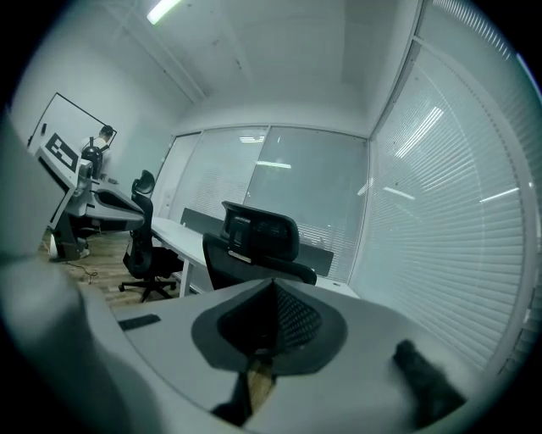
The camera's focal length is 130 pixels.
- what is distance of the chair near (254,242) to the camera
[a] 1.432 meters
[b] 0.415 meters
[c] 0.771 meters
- b
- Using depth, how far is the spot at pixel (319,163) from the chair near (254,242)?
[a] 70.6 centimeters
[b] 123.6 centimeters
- b
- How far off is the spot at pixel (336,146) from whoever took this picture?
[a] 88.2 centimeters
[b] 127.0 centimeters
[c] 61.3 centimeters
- b
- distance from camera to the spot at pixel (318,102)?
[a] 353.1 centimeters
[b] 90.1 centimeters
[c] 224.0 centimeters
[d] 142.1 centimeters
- d
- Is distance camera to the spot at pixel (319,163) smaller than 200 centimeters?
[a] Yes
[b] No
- a
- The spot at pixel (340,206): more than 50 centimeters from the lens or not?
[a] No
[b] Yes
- b
